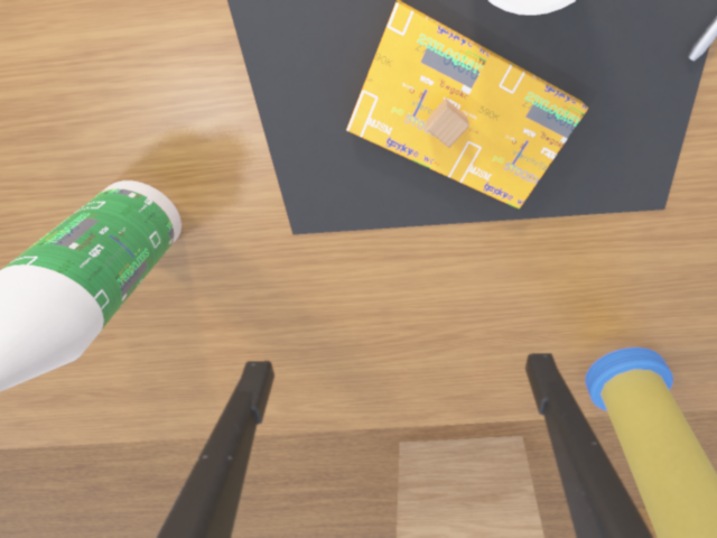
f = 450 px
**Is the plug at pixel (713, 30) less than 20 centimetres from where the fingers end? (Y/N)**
N

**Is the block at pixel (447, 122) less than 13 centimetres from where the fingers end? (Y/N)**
N

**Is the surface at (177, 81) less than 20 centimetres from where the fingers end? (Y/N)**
N

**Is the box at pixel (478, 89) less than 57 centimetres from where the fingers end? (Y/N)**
Y

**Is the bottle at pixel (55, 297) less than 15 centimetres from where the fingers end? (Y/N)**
N

